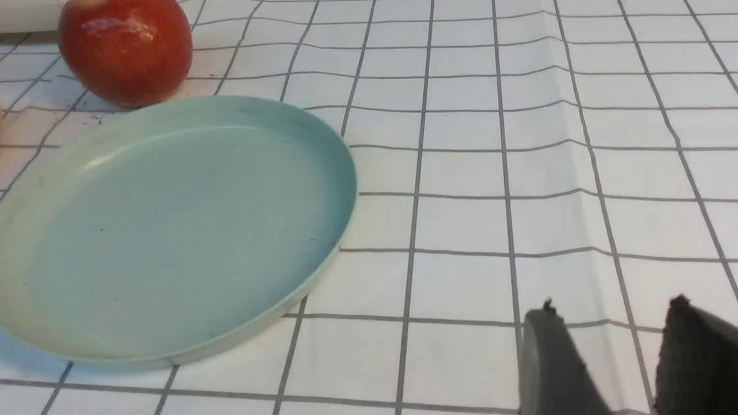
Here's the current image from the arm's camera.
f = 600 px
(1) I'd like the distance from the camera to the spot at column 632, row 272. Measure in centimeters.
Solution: 26.9 centimeters
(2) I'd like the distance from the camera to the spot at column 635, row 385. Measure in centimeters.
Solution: 23.1 centimeters
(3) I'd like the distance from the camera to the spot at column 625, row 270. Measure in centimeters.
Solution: 27.0 centimeters
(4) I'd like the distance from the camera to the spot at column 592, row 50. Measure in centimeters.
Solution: 40.6 centimeters
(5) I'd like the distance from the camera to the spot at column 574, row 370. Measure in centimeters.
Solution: 8.9 centimeters
